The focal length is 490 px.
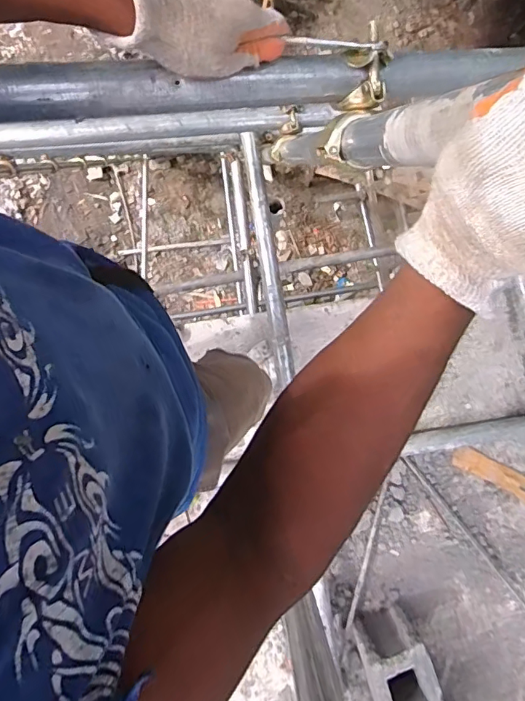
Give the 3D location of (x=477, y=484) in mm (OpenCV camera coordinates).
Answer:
(538, 310, 1309)

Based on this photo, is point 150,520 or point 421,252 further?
point 150,520

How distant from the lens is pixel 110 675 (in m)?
0.23

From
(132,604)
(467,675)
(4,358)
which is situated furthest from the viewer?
(467,675)

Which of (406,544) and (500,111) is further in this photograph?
(406,544)

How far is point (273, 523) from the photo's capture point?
11.41 inches

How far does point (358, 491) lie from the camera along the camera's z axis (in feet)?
0.98

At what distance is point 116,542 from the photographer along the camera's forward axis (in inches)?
10.61

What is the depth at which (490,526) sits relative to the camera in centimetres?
129.9

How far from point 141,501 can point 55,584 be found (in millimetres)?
90

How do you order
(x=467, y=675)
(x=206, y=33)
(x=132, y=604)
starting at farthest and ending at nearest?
(x=467, y=675) → (x=206, y=33) → (x=132, y=604)

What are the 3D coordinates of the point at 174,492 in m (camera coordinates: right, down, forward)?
(-0.057, 0.086, 0.346)

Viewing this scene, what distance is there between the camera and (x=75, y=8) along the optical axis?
28.8 cm

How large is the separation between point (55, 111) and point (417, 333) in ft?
1.08

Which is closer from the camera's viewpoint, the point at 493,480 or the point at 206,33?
the point at 206,33

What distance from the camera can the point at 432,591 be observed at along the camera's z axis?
1.31 m

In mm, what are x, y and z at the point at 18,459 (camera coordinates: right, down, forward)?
(-98, 40, 212)

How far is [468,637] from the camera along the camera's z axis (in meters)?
1.30

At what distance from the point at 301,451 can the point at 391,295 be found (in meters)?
0.10

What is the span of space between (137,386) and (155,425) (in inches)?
1.21

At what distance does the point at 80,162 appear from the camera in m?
2.52

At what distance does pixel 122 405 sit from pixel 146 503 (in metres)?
0.06

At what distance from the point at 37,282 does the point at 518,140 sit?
0.871 feet
